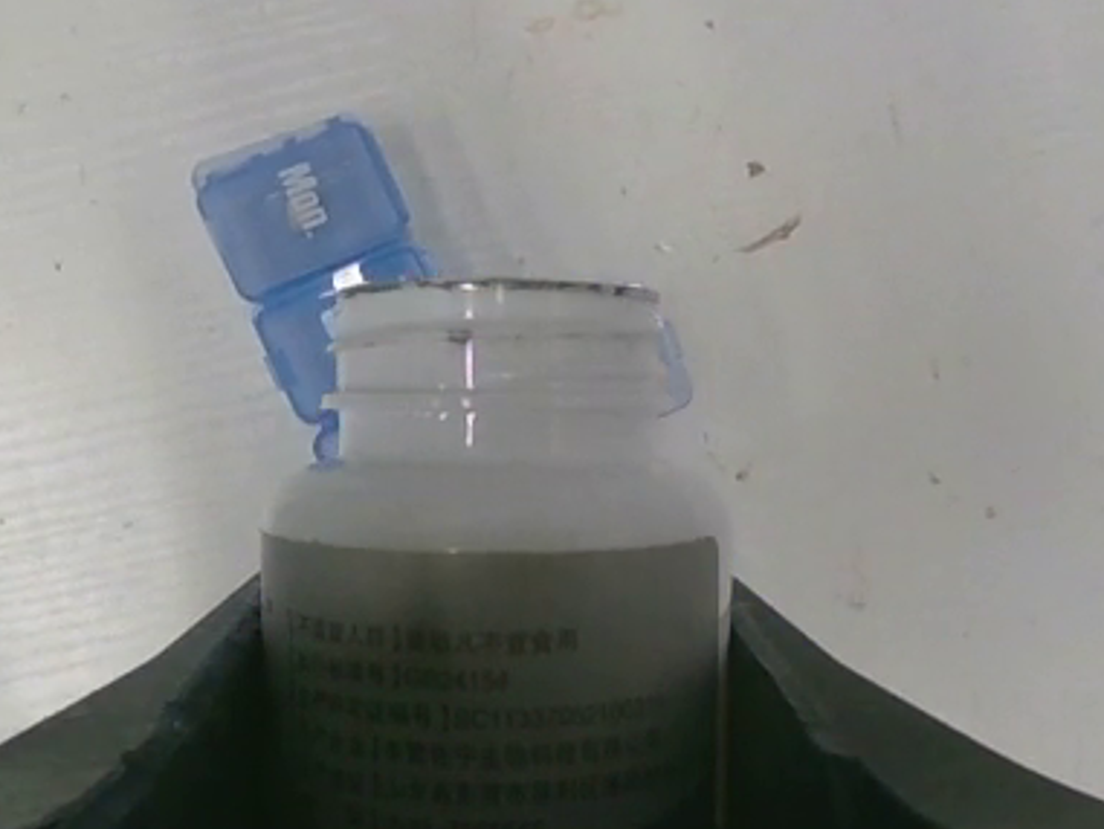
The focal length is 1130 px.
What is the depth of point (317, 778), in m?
0.106
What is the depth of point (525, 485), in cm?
10.4
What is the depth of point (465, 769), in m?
0.100
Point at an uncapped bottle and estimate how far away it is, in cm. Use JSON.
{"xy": [491, 743], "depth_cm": 10.0}
